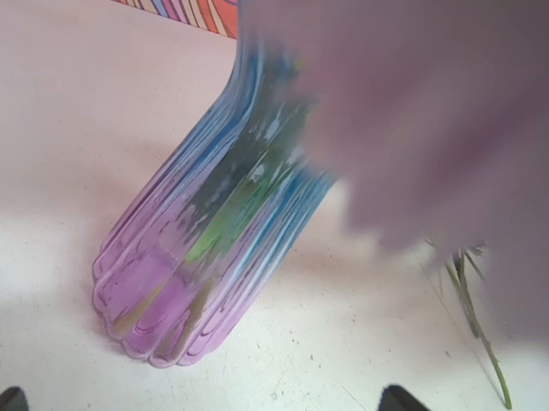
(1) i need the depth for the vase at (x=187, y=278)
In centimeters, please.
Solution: ~18.0 centimetres.
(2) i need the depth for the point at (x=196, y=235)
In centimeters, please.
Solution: ~16.8 centimetres.
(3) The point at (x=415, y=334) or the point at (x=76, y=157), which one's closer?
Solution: The point at (x=76, y=157).
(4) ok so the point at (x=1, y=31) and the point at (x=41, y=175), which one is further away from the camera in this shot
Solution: The point at (x=1, y=31).
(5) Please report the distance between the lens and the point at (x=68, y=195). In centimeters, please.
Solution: ~26.6 centimetres.
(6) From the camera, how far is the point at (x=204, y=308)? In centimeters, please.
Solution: ~18.9 centimetres.
